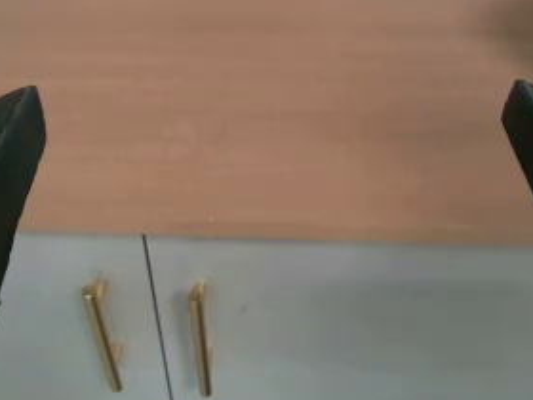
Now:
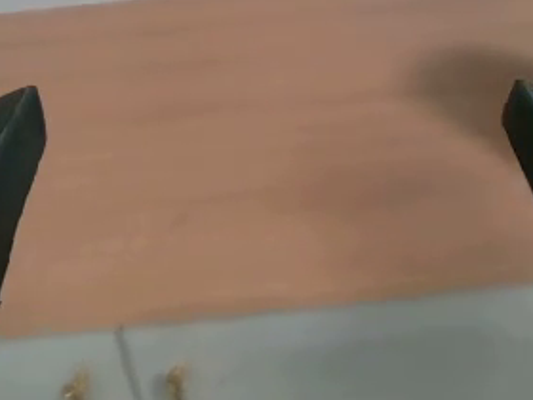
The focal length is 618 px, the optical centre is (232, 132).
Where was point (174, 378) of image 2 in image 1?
[196, 295]
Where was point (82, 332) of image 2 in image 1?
[107, 235]
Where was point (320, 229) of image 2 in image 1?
[370, 161]
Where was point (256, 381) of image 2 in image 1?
[280, 311]
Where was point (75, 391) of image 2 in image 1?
[94, 295]
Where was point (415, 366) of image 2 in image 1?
[449, 318]
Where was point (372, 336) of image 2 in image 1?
[409, 280]
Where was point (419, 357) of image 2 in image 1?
[455, 309]
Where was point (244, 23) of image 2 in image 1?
out of view
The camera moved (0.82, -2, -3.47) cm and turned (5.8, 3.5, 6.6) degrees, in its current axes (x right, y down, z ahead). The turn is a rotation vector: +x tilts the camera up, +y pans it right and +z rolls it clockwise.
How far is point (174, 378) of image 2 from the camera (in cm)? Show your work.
In image 1: (196, 295)
Lens distortion: small
Without the rotation = (196, 295) rotated by (-5.8, -3.5, -6.6) degrees = (180, 370)
Disparity in y = 370 - 378 = -8 px, too small to triangulate
Depth by eye ≈ 47.6 cm
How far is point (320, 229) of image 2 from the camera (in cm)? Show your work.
In image 1: (370, 161)
Lens distortion: small
Without the rotation = (370, 161) rotated by (-5.8, -3.5, -6.6) degrees = (338, 209)
Disparity in y = 209 - 229 = -20 px
Pixels from centre = 209 - 132 = 77 px
Depth = (focal length · move down - pixels from centre · move ahead) / disparity = (618 · (-2) - 77 · (-3.47)) / (-20) = (-1236 - (-267.19)) / (-20) = -968.81 / (-20) = 48.4 cm
